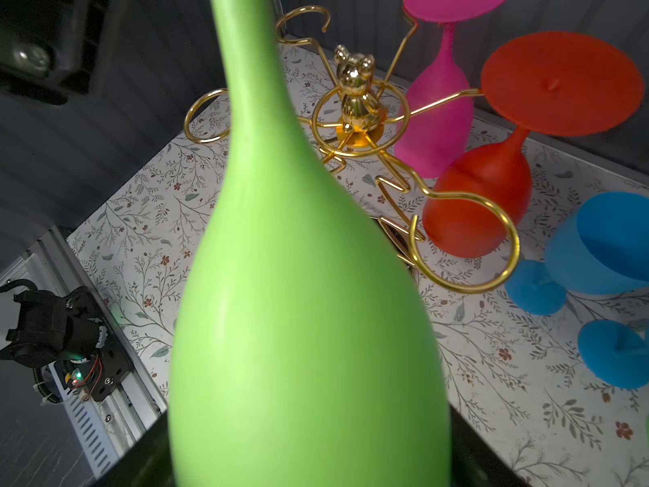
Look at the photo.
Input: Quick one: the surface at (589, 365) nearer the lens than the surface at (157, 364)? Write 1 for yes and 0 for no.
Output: 1
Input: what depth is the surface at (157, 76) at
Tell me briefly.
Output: Approximately 0.606 meters.
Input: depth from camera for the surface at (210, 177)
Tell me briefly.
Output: Approximately 0.578 meters.
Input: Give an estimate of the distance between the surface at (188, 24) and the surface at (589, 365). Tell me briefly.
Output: Straight line: 0.915 meters.
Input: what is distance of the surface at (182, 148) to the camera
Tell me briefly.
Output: The surface at (182, 148) sits about 0.627 meters away.
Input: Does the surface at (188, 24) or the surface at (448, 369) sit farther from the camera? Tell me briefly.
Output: I'd go with the surface at (188, 24).
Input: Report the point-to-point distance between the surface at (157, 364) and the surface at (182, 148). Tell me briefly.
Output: Around 0.442 meters, point to point.
